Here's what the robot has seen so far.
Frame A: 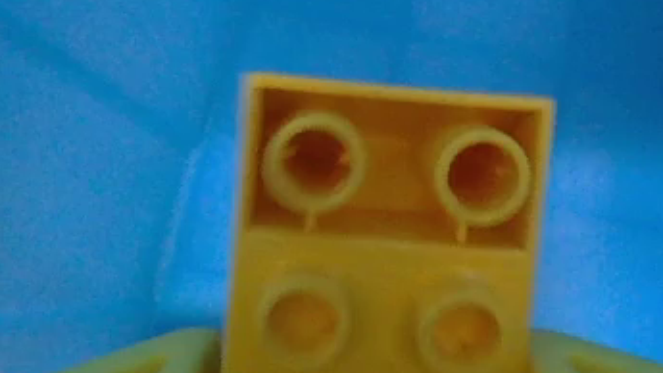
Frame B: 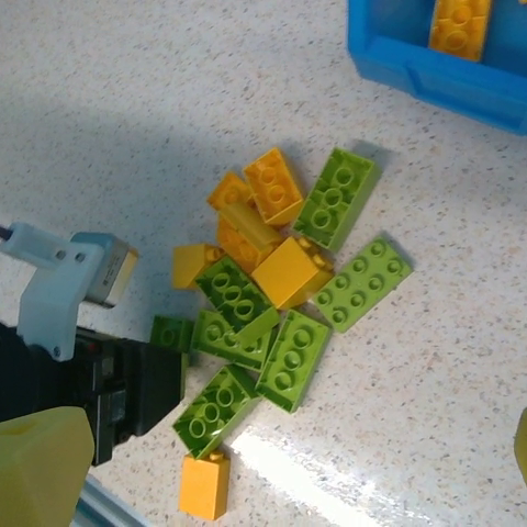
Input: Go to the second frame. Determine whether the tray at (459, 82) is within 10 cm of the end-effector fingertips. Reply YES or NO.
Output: NO
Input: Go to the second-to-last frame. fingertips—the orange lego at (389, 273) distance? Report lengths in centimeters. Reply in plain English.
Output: About 2.1 cm from the orange lego at (389, 273).
